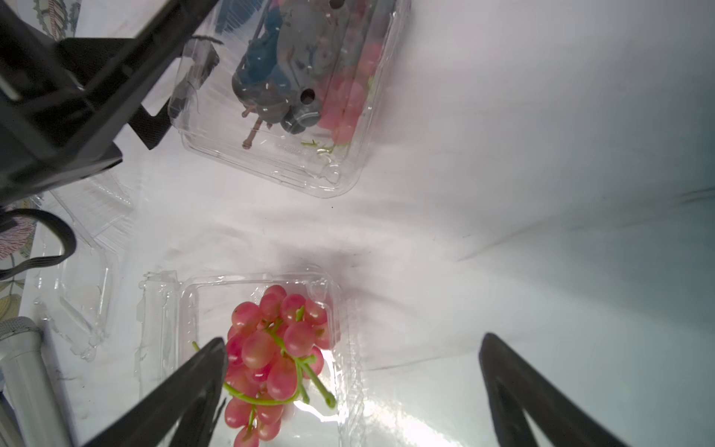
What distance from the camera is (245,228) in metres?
0.23

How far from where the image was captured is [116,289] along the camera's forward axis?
1.020 ft

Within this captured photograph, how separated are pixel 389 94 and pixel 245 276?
19.1cm

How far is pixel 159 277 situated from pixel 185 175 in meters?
0.11

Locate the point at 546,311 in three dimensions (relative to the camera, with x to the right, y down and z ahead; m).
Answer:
(0.110, 0.050, 0.140)

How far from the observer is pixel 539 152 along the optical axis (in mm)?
149

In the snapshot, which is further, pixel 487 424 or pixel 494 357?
pixel 487 424

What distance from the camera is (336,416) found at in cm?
18.3

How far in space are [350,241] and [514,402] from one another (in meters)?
0.13

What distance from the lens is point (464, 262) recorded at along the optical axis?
0.16m

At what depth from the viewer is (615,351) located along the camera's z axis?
12.7 centimetres

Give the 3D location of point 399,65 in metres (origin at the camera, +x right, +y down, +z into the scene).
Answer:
(0.038, -0.105, 0.189)

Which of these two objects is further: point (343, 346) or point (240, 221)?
point (240, 221)

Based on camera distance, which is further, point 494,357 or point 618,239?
point 618,239

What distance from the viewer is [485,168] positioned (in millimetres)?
159

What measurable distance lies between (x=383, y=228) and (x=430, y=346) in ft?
0.26

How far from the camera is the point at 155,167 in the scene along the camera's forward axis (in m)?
0.30
